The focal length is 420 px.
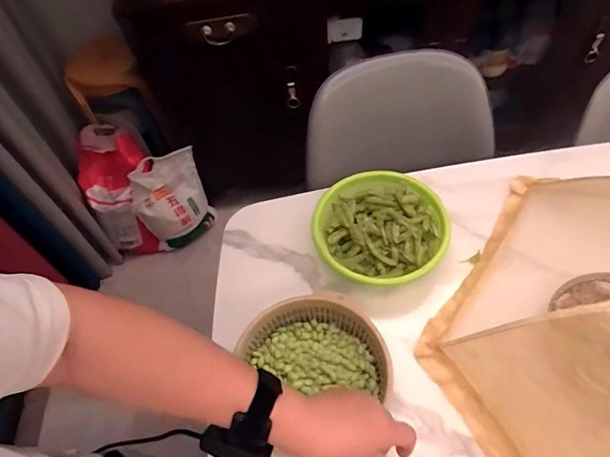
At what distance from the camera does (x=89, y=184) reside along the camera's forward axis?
1632mm

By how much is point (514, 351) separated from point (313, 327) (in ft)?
0.868

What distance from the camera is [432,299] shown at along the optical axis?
0.666m

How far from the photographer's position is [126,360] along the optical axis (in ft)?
1.202

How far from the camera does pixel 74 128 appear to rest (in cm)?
152.9

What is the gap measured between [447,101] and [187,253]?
48.69 inches

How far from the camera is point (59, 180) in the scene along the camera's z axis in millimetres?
1335

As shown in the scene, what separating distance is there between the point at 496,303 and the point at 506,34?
44.35 inches

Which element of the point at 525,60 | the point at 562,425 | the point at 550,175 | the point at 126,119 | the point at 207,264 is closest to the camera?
the point at 562,425

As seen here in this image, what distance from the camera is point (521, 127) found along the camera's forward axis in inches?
66.22

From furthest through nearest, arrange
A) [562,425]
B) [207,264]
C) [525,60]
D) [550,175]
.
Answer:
[207,264] → [525,60] → [550,175] → [562,425]

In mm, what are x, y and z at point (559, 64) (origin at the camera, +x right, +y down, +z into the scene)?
(859, -555, 1457)

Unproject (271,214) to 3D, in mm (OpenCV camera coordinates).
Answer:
(-65, -26, 817)

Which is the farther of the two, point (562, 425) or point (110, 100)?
point (110, 100)

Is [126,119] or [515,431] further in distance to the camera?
[126,119]

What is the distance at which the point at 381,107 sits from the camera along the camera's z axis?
3.181ft

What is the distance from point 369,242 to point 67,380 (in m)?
0.464

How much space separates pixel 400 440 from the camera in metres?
0.418

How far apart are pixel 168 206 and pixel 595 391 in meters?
1.418

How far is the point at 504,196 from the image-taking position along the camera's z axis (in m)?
0.760

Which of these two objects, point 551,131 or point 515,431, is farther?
point 551,131

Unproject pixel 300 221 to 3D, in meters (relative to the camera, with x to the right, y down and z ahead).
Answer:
(-0.009, -0.013, 0.821)

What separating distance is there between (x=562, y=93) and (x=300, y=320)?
1.396 meters
